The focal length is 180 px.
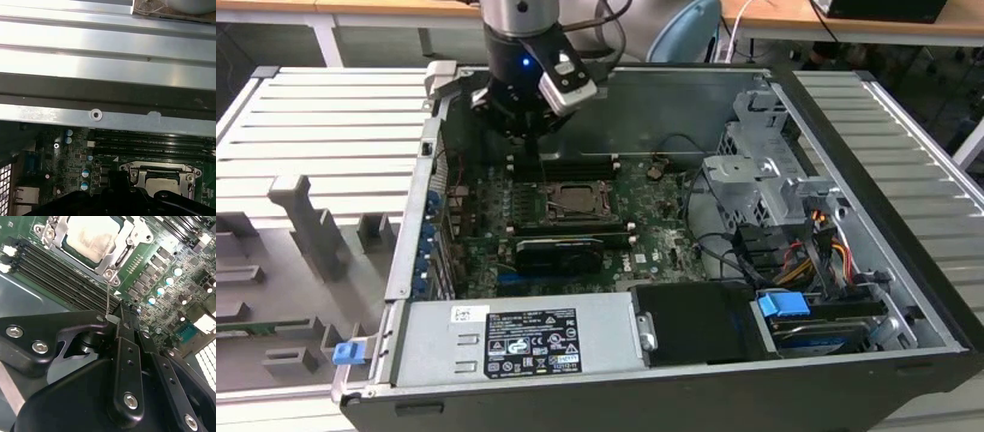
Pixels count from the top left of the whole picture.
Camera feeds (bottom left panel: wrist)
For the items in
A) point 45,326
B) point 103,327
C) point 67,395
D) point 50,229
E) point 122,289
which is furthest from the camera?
point 122,289

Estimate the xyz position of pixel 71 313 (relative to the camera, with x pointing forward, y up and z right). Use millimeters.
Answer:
(102, 6, -21)

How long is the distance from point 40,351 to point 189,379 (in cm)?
8.0

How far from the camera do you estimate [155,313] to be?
217 mm

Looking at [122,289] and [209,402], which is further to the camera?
[122,289]

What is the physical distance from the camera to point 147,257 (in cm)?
18.3

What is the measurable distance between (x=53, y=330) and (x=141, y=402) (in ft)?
0.16

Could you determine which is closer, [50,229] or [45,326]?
[45,326]

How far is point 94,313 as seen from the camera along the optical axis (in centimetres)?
11.3

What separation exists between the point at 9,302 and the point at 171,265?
0.19m

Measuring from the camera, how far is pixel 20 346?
0.07m

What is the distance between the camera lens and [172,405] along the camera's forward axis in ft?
0.22

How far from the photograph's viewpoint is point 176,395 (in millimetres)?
74

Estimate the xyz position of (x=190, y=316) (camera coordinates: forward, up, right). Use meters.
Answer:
(0.201, 0.009, 0.095)

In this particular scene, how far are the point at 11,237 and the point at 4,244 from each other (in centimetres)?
1.2

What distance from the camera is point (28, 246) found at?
18.3cm

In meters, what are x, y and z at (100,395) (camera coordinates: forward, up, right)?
(0.067, -0.027, -0.003)

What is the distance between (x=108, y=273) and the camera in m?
0.19

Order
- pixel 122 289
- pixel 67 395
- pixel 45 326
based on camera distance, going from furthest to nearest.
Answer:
pixel 122 289 → pixel 45 326 → pixel 67 395

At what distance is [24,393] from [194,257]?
0.621 ft

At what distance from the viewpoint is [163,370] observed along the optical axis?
0.09 meters
